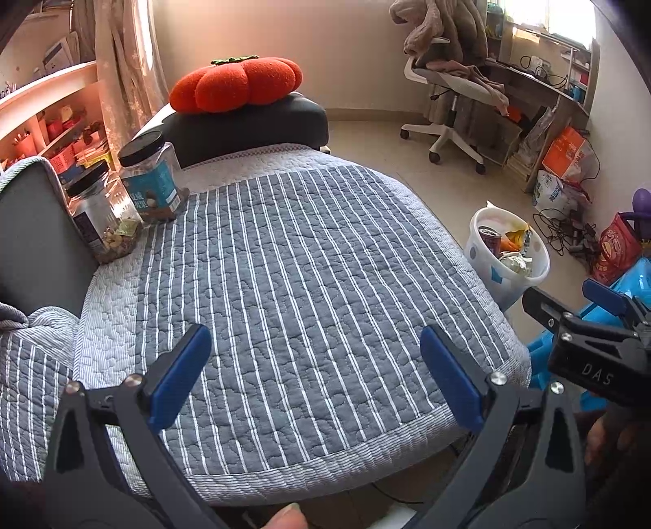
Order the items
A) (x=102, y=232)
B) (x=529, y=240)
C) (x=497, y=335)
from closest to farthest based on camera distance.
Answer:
(x=497, y=335), (x=102, y=232), (x=529, y=240)

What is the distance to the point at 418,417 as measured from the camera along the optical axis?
0.215 metres

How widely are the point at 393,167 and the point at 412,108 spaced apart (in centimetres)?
92.4

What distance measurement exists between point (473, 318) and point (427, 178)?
3.133 ft

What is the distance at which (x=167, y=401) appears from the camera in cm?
6.6

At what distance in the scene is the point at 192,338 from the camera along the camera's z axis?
0.096m

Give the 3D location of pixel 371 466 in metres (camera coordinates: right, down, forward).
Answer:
(0.060, 0.219, 0.186)

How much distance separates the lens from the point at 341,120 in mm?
1564

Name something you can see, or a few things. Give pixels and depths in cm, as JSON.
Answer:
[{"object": "grey striped quilt", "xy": [285, 285], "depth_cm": 33.3}, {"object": "orange pumpkin cushion", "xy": [236, 84], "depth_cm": 43.4}]

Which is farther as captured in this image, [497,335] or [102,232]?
[102,232]

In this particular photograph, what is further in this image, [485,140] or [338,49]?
[485,140]

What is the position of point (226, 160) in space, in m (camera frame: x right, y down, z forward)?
(-0.213, -0.232, 0.551)

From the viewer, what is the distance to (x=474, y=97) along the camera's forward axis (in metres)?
0.845

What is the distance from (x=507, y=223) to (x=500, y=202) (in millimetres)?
814

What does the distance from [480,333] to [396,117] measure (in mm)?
1792

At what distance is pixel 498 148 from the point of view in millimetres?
1459

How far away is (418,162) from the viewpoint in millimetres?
1173

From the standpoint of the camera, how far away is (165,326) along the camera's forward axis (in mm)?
281
